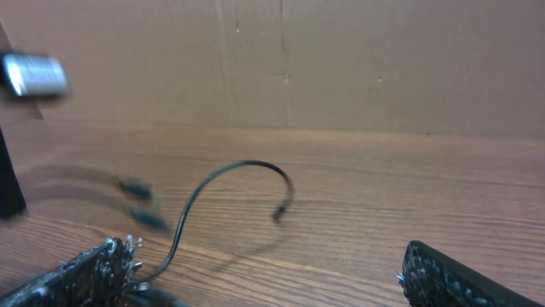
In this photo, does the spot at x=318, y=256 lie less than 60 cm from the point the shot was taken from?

yes

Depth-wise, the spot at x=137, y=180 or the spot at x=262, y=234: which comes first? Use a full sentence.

Looking at the spot at x=137, y=180 and the spot at x=262, y=234, the camera sits closer to the spot at x=262, y=234.

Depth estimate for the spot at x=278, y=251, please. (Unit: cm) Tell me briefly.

The spot at x=278, y=251 sits 32.4 cm from the camera.

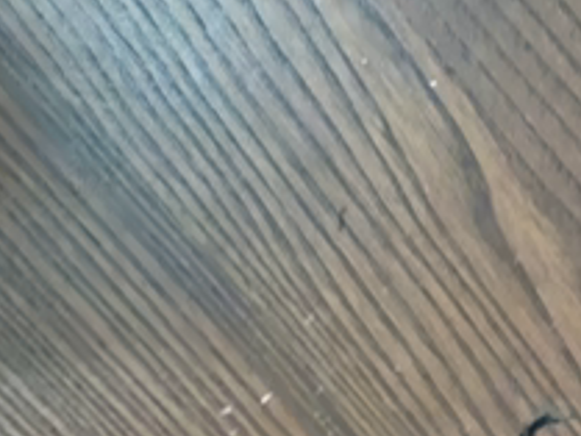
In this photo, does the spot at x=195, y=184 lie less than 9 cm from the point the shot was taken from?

no

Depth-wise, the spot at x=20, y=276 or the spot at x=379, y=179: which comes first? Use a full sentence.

Looking at the spot at x=20, y=276 and the spot at x=379, y=179, the camera sits closer to the spot at x=20, y=276.

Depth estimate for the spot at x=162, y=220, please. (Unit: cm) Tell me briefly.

The spot at x=162, y=220 sits 21.1 cm from the camera.

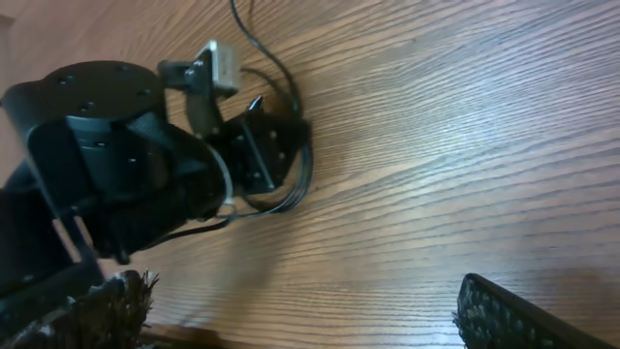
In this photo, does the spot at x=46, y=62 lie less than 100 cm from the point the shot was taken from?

yes

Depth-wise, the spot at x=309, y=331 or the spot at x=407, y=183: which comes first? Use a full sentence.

Looking at the spot at x=309, y=331 and the spot at x=407, y=183, the camera sits closer to the spot at x=407, y=183.

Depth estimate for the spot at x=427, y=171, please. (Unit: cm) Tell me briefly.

The spot at x=427, y=171 sits 28.4 cm from the camera.

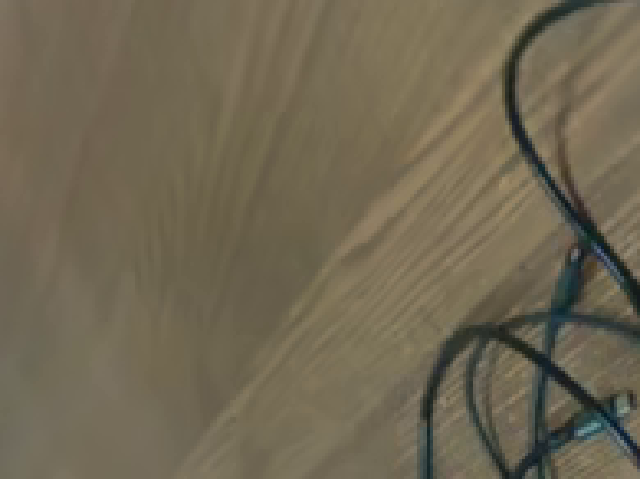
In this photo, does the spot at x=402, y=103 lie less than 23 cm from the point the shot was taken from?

no

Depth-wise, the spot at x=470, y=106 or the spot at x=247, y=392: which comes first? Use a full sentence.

Looking at the spot at x=470, y=106 and the spot at x=247, y=392, the camera sits closer to the spot at x=470, y=106.

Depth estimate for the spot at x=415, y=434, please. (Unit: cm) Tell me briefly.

The spot at x=415, y=434 sits 52.1 cm from the camera.

